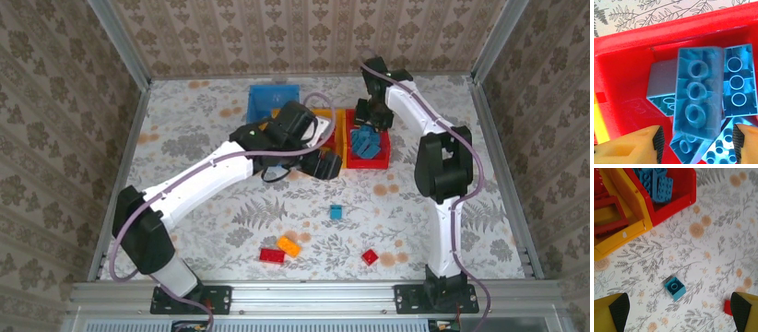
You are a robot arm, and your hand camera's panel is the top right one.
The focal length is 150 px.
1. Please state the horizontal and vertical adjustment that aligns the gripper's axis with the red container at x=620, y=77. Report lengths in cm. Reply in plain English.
Move the gripper 5.4 centimetres left and 2.4 centimetres up.
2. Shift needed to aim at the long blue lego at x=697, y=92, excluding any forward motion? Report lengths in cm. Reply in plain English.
Jog 0.0 centimetres left and 1.2 centimetres up.
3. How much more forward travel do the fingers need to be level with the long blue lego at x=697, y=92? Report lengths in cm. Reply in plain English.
That'd be 2.5 centimetres.
